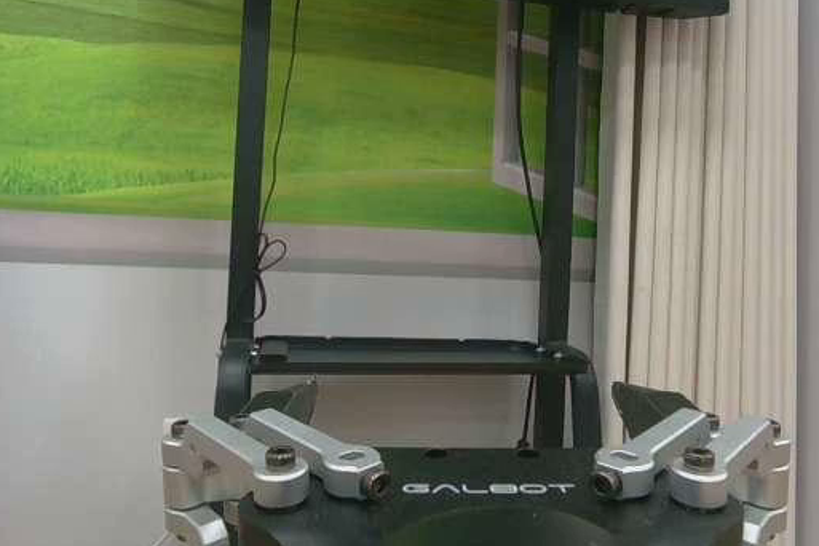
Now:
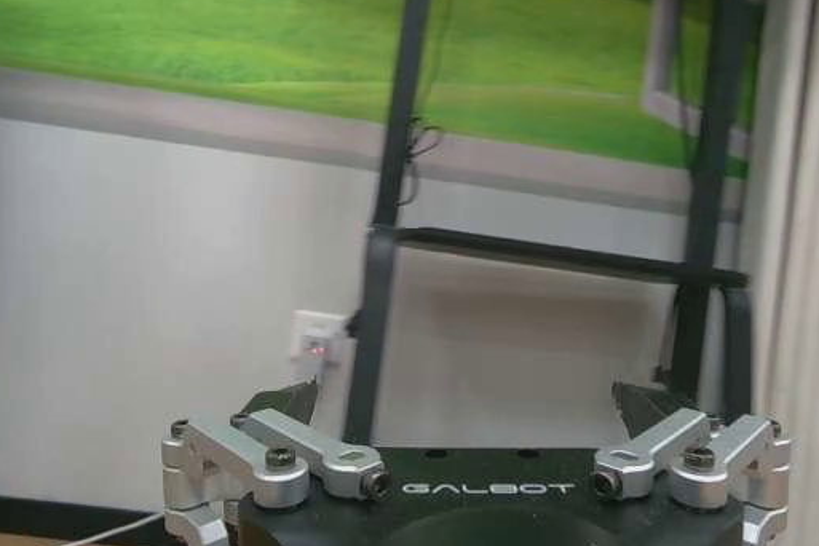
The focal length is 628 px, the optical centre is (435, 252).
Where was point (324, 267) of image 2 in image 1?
[189, 371]
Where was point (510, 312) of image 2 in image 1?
[380, 392]
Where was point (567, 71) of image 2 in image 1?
[417, 150]
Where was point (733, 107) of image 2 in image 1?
[572, 184]
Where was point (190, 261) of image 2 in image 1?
[44, 382]
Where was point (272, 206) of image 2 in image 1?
[126, 316]
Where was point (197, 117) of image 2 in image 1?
[34, 232]
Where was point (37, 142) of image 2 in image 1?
out of view
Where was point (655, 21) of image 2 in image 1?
[499, 95]
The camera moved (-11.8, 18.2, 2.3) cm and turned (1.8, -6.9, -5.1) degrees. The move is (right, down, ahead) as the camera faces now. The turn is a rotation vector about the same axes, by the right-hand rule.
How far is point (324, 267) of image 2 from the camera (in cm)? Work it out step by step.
Same point in image 1: (189, 371)
Lens distortion: small
With the camera's turn undone = (189, 371) rotated by (-1.8, 6.9, 5.1) degrees = (261, 368)
Disparity in y = 368 - 267 = 101 px
Pixels from centre = 368 - 252 = 116 px
Depth = (focal length * move down - pixels from centre * move ahead) / disparity = (628 * 18.2 - 116 * 2.3) / 101 = (11429.6 - 266.8) / 101 = 11162.8 / 101 = 110.5 cm
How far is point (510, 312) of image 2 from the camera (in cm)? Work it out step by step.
Same point in image 1: (380, 392)
Lens distortion: small
With the camera's turn undone = (380, 392) rotated by (-1.8, 6.9, 5.1) degrees = (442, 410)
Disparity in y = 410 - 312 = 98 px
Pixels from centre = 410 - 252 = 158 px
Depth = (focal length * move down - pixels from centre * move ahead) / disparity = (628 * 18.2 - 158 * 2.3) / 98 = (11429.6 - 363.4) / 98 = 11066.2 / 98 = 112.9 cm
